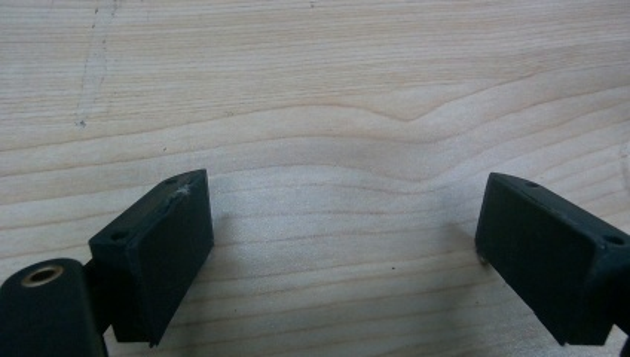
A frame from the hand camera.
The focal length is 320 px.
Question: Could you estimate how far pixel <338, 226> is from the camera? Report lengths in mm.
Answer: Looking through the camera, pixel <338, 226> is about 109 mm away.

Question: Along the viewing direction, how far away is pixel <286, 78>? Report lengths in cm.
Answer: Pixel <286, 78> appears at a camera distance of 13.4 cm.

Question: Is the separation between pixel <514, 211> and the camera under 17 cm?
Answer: yes

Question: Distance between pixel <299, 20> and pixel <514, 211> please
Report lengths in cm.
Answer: A straight line from pixel <299, 20> to pixel <514, 211> would be 12.0 cm long.

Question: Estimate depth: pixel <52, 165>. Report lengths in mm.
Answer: Pixel <52, 165> sits 118 mm from the camera.

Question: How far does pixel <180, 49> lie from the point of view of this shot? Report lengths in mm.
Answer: The distance between the lens and pixel <180, 49> is 140 mm.

